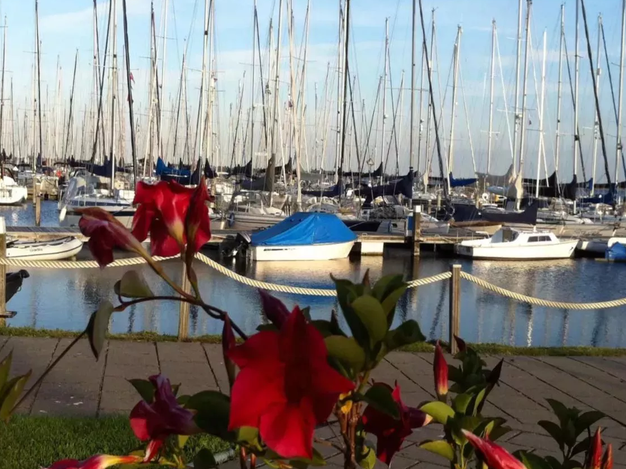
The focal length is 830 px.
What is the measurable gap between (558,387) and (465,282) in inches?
781

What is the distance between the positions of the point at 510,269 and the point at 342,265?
662 cm

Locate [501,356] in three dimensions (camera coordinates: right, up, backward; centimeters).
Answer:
(210, -136, -913)

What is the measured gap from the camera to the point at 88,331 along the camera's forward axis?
1.33 meters

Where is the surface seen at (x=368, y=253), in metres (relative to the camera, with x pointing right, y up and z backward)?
(2.25, -0.76, -33.67)

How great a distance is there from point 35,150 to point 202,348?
57.1 meters

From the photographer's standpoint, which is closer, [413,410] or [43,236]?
[413,410]

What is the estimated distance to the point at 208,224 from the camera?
1.45 meters

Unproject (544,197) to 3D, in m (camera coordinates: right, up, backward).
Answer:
(12.59, 2.02, -44.53)

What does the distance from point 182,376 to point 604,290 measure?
73.9 feet

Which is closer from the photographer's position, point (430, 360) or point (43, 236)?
point (430, 360)

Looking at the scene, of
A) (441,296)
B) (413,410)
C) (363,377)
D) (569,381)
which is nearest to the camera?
(363,377)

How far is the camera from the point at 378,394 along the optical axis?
50.2 inches

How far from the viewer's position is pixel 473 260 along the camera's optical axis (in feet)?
111

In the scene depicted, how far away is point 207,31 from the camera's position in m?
38.9

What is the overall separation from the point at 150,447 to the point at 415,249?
32.9m

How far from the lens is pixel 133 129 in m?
37.6

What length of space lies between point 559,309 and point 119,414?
62.5ft

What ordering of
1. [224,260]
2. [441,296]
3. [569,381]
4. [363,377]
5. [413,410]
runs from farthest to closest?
[224,260]
[441,296]
[569,381]
[413,410]
[363,377]

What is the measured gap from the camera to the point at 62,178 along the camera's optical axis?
66018 millimetres

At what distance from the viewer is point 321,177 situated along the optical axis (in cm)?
4402

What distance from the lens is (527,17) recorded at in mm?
43791

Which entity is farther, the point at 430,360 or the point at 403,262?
the point at 403,262
